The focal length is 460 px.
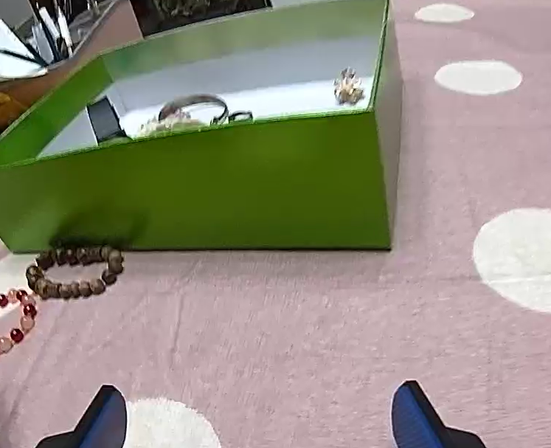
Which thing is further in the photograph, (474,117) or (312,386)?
(474,117)

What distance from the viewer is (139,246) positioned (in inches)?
10.12

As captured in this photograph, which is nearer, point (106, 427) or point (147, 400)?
point (106, 427)

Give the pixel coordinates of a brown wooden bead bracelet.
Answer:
[111, 266]

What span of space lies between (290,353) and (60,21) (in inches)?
21.59

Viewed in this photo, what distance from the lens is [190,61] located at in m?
0.389

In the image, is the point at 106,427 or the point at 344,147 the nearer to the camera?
the point at 106,427

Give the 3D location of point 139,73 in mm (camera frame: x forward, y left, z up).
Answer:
(407, 128, 147)

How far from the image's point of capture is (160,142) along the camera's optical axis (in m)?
0.200

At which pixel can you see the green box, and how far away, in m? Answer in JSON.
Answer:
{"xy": [195, 185], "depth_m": 0.214}

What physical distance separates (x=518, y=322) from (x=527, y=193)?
0.087 m

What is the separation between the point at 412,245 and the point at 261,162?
0.083 meters

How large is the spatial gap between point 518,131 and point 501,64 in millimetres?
117

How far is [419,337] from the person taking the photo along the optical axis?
173 millimetres

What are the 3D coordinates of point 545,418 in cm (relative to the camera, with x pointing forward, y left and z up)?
(13.1, -9.8, -6.6)

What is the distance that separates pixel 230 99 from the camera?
395 millimetres

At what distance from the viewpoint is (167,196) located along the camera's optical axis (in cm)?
22.3

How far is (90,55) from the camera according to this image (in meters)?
0.519

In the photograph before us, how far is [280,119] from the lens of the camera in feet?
0.585
